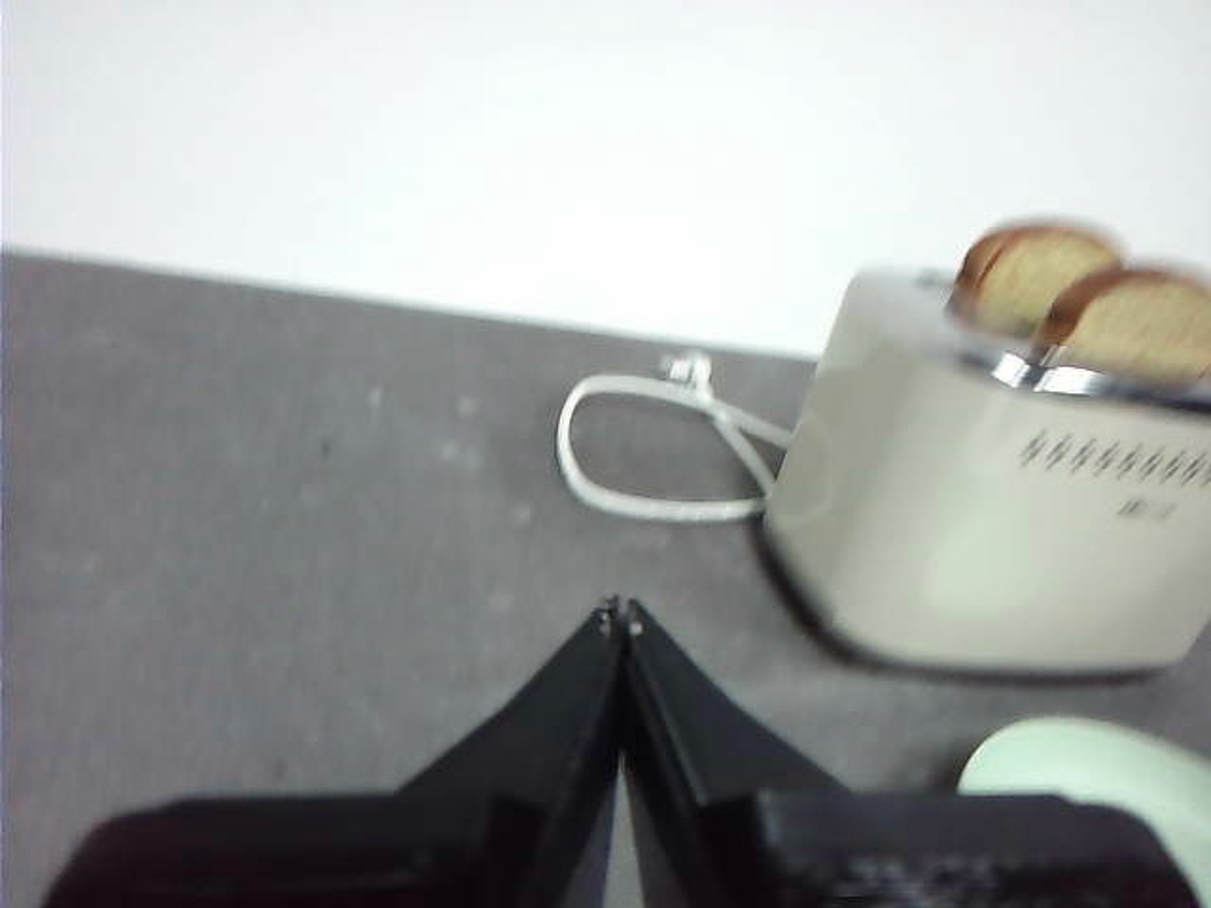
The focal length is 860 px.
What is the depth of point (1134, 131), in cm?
88.5
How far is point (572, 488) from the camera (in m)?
0.563
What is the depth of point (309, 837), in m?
0.054
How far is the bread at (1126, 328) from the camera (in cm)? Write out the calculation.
True size ≈ 4.7 cm
Opposite edges: (1119, 371), (1136, 269)
Size in pixels = √((1136 - 1119)² + (371 - 269)²) = 103 px
Distance from the camera = focal length × true size / size in pixels = 860 × 4.7 / 103 = 39.2 cm
